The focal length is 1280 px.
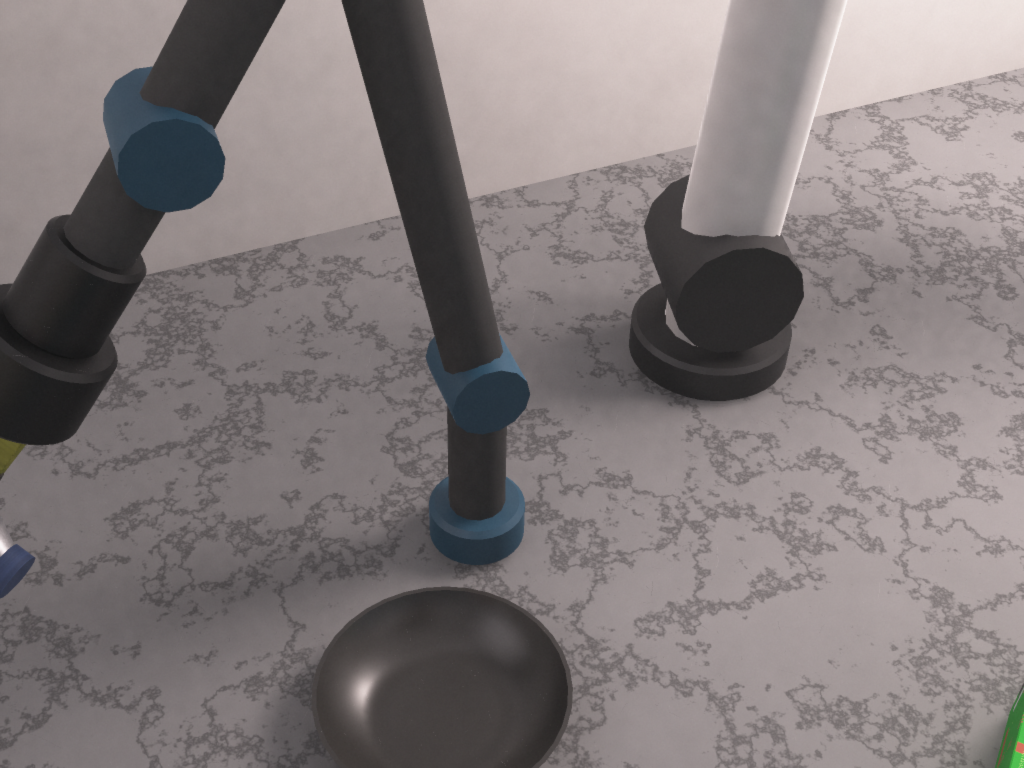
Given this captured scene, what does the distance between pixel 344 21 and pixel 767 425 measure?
49.4 centimetres

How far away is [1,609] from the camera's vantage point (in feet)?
2.865

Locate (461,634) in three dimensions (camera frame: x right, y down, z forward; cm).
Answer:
(-3.4, 16.7, 85.1)

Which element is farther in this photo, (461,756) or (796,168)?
(796,168)

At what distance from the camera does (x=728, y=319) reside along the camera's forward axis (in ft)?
3.284

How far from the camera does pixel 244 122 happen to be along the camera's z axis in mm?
1110

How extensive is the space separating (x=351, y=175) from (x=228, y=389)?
0.259 metres

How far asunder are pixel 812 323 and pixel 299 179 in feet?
1.580

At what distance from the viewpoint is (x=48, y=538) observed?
92.2 cm

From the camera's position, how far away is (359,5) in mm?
627

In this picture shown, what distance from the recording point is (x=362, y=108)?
1.152m

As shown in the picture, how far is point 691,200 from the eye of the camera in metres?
0.982

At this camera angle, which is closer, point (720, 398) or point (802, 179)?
point (720, 398)

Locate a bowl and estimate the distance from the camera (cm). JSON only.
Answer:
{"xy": [442, 684], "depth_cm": 82.9}

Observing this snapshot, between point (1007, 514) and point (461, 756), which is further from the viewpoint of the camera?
point (1007, 514)

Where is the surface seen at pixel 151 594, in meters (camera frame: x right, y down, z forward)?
(-0.250, 0.146, 0.886)

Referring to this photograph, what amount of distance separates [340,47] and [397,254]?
19.6 centimetres

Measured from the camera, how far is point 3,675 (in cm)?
83.3
